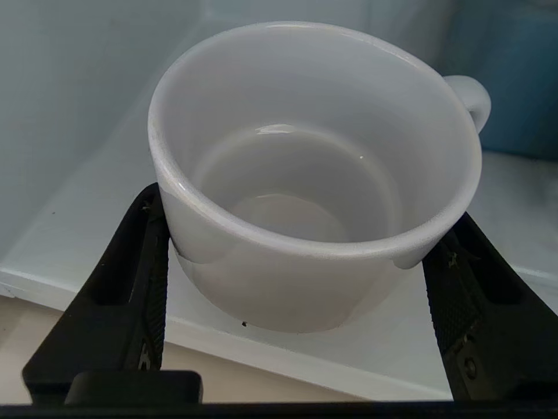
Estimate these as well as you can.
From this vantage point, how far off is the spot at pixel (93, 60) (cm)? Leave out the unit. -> 18.4
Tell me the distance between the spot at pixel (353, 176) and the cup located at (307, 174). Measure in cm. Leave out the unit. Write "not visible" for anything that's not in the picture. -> 1.6
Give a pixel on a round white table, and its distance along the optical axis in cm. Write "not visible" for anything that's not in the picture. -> not visible
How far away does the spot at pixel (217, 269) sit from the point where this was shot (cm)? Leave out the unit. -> 8.5
